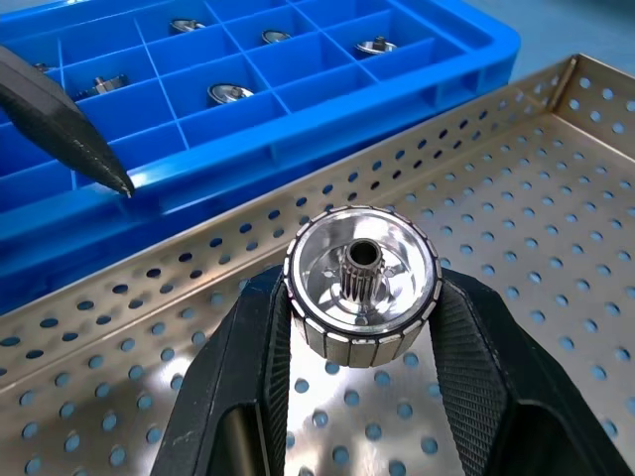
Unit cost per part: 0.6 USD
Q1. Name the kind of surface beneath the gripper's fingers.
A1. A perforated metal tray

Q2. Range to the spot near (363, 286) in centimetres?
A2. About 7.8 centimeters.

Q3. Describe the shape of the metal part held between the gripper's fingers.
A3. Round, with a hollow central post

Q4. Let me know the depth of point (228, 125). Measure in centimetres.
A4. It's about 22.5 centimeters away.

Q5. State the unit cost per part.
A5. 0.6 USD

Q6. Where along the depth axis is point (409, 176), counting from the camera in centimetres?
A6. The camera is 22.7 centimeters from point (409, 176).

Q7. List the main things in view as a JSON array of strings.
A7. ["blue compartment tray", "perforated metal tray", "round metal part", "black gripper fingers", "small metal parts", "dark pointed object"]

